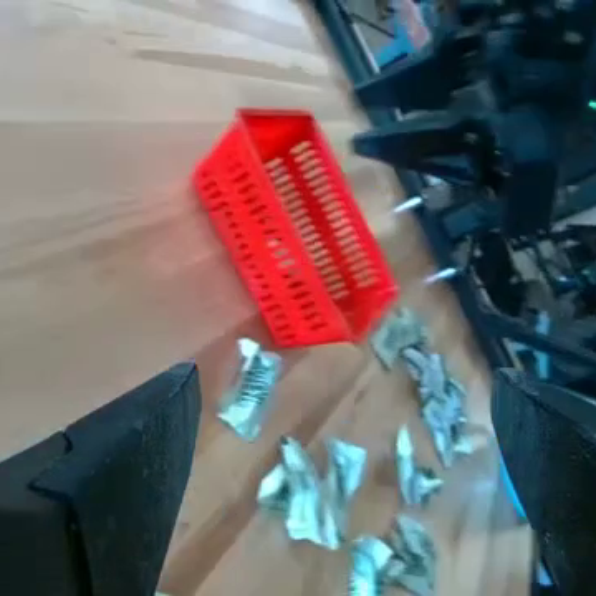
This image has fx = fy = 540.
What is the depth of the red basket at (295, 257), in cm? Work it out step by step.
Physical size ≈ 14.3 cm
Opposite edges: (237, 118), (348, 340)
Apparent size = √((348 - 237)² + (340 - 118)²) = 248 px
Depth = focal length × physical size / apparent size = 540 × 14.3 / 248 = 31.1 cm
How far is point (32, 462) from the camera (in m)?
0.066
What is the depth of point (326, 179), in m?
0.405
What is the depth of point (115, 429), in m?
0.077
